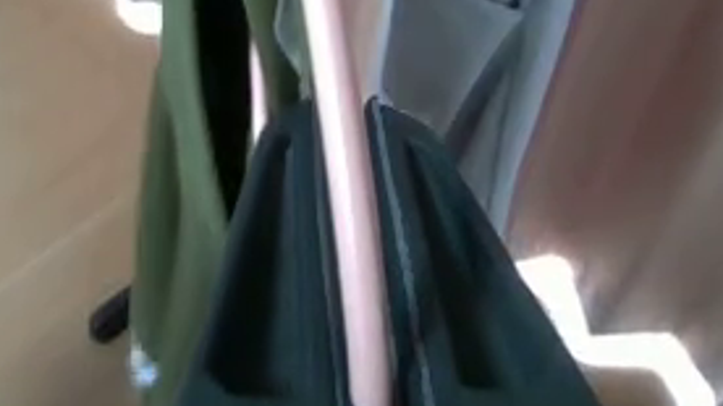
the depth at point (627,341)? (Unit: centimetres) That's 125.1 cm.
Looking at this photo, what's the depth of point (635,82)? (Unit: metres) Depth: 1.026 m.
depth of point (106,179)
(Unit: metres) That's 1.349 m.
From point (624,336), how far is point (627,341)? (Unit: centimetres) Just about 1.4 cm.
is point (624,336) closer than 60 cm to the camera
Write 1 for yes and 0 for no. 0
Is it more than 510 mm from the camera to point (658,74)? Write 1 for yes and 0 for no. 1
